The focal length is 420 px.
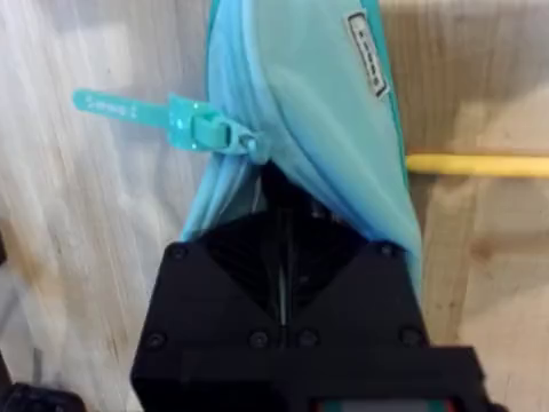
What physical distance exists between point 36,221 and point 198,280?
0.21m

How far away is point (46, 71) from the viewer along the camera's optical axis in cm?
25.3

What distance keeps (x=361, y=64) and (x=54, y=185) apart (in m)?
0.22

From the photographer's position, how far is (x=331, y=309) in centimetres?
12.9

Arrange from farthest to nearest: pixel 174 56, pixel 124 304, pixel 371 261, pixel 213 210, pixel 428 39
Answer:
pixel 124 304 > pixel 174 56 > pixel 428 39 > pixel 213 210 > pixel 371 261

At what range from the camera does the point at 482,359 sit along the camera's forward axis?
9.89 inches

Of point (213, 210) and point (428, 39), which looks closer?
point (213, 210)

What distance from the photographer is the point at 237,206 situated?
0.17 meters

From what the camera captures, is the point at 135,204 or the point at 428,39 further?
the point at 135,204

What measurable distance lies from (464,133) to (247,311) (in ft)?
0.48

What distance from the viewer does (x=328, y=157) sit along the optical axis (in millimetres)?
152

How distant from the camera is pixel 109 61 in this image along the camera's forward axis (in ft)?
0.79

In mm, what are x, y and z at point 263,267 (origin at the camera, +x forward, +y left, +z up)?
(156, 4, -23)

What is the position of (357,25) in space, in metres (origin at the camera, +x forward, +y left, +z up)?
(0.169, -0.034, 0.073)

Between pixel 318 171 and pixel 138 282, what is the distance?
0.19 meters

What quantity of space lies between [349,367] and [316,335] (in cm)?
1.7

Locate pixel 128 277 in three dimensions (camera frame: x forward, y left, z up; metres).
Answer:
(0.297, 0.103, -0.050)

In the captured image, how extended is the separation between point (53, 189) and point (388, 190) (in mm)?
229

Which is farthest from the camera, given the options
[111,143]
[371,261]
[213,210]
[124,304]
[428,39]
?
[124,304]

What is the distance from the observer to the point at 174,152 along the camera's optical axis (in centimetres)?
25.2

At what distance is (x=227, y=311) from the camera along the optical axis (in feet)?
0.43

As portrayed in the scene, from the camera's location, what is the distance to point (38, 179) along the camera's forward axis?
28.5cm

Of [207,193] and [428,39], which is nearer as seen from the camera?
[207,193]
